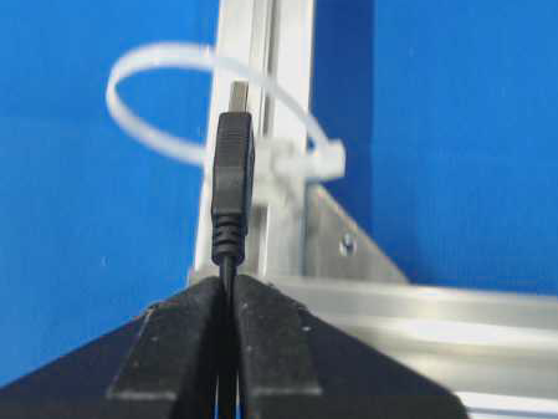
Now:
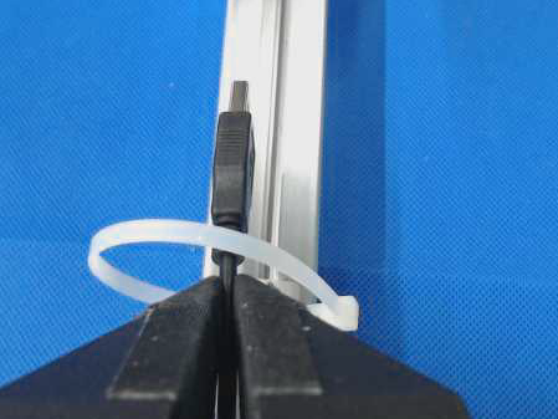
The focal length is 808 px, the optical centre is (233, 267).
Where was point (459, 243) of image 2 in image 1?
[441, 124]
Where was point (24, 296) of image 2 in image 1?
[41, 164]
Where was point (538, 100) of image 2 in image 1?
[517, 1]
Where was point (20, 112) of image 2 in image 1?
[38, 4]
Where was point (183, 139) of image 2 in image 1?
[188, 30]
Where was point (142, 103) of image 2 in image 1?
out of view
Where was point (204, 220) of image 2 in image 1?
[207, 101]
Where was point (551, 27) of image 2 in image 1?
out of view
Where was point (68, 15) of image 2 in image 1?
out of view
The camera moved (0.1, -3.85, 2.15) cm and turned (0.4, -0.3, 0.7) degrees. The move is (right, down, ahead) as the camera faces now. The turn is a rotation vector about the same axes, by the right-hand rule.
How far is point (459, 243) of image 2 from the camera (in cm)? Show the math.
In image 1: (441, 124)
Lens distortion: small
Corrected for the turn = (441, 124) rotated by (-0.4, 0.3, -0.7) degrees = (444, 127)
Disparity in y = 127 - 243 = -116 px
Pixels from centre = 127 - 267 = -140 px
Depth = (focal length × move down - pixels from centre × move ahead) / disparity = (808 × (-3.85) - (-140) × 2.15) / (-116) = (-3110.8 - (-301)) / (-116) = -2809.8 / (-116) = 24.2 cm
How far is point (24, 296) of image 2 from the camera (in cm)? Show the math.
In image 1: (41, 164)
Lens distortion: small
Corrected for the turn = (41, 164) rotated by (-0.4, 0.3, -0.7) degrees = (44, 172)
Disparity in y = 172 - 296 = -124 px
Pixels from centre = 172 - 267 = -95 px
Depth = (focal length × move down - pixels from centre × move ahead) / disparity = (808 × (-3.85) - (-95) × 2.15) / (-124) = (-3110.8 - (-204.25)) / (-124) = -2906.55 / (-124) = 23.4 cm
